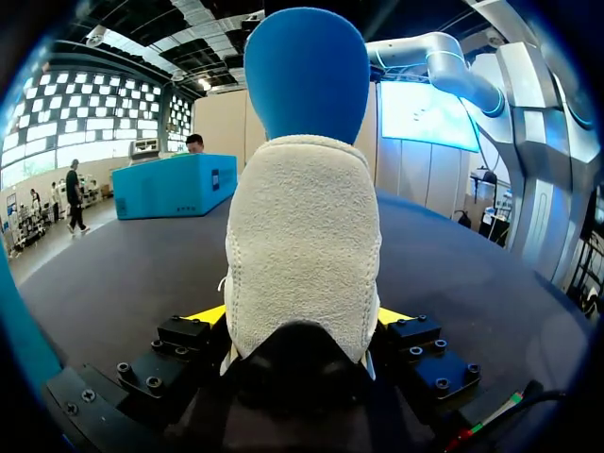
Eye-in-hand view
Find the distance between the surface at (369, 192) and the camera. I need it in centimeters. Roughly is fine. Leave out the unit. -> 8
What distance separates the surface at (191, 202) from the camera, in centimeters? Roughly is fine. Leave out the unit. -> 40
What is the depth value of the surface at (382, 174), in centimeters? Roughly is fine. Leave out the unit. -> 211
Work out how far the surface at (434, 216) is from the camera's viewpoint. I need it in centimeters. Roughly is fine. Leave out the unit. -> 46
Distance of the surface at (461, 146) from camera < 60 cm? (yes/no) -> No
